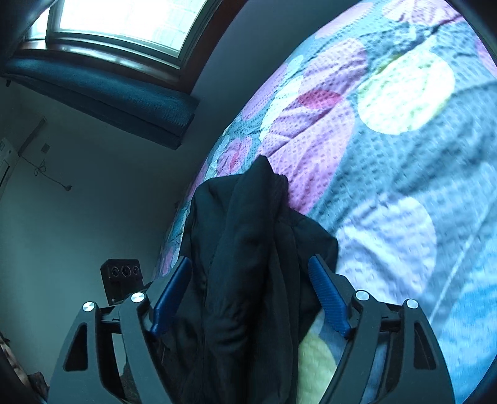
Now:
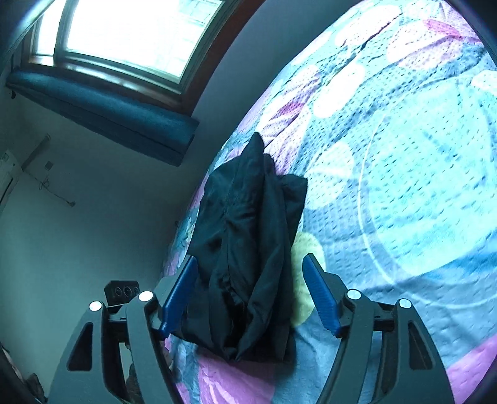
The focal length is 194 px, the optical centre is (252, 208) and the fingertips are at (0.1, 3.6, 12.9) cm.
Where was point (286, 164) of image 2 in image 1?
[307, 195]
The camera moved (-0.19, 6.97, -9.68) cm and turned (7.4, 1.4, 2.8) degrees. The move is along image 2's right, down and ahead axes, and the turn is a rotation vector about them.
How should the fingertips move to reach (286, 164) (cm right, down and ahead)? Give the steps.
Same point in image 1: (307, 195)
Lens distortion: small
With the camera's turn undone = (307, 195) rotated by (-7.4, -1.4, -2.8) degrees = (302, 218)
Shift in y = 218 - 164 = 54 px
Pixels from centre = 218 - 208 = 10 px
Depth = (focal length × move down - pixels from centre × move ahead) / shift = (194 × 6.97 - 10 × (-9.68)) / 54 = (1352.18 - (-96.8)) / 54 = 1448.98 / 54 = 26.8 cm
Right of the camera ≈ 4.8 cm
Down from the camera ≈ -6.4 cm
Offset = (right, down, depth) - fingertips = (4.8, -6.4, 26.8) - (0.1, 3.6, 12.9) = (4.7, -10.0, 13.9) cm
Would closing now pinch that exact spot? no
